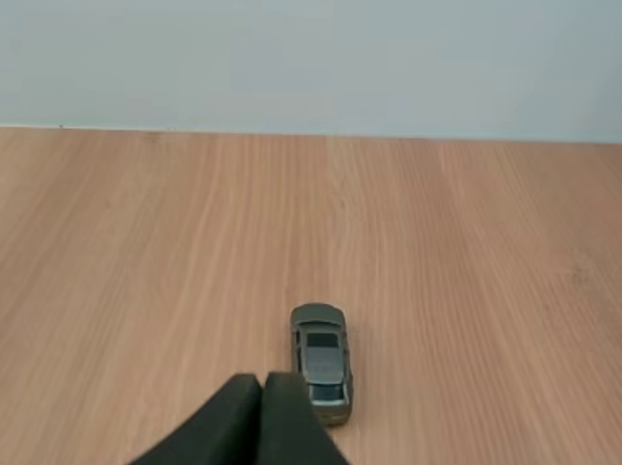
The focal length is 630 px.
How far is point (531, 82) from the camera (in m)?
0.472
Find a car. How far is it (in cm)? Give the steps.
Pixel: (321, 358)
Edges: (292, 368), (348, 361)
Apparent size = √((348 - 292)² + (368 - 361)²) = 56 px
Actual size ≈ 2.5 cm
Depth = focal length · actual size / apparent size = 630 · 2.5 / 56 = 28.1 cm
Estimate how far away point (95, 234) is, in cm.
37.2
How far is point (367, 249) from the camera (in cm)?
37.3
